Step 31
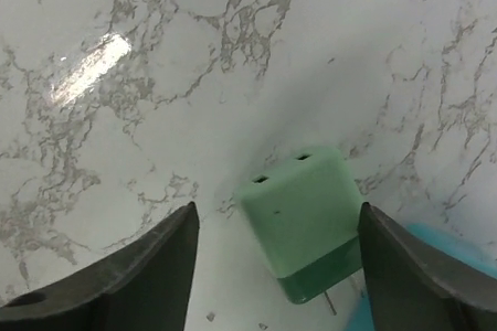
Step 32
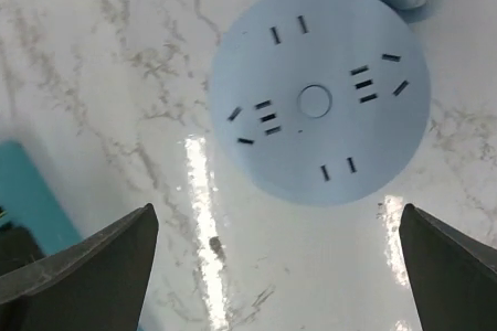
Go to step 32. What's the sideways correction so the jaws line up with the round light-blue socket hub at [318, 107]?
right by 1.8 centimetres
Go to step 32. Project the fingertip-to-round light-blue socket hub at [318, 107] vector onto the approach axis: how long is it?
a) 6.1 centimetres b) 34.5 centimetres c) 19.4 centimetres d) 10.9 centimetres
a)
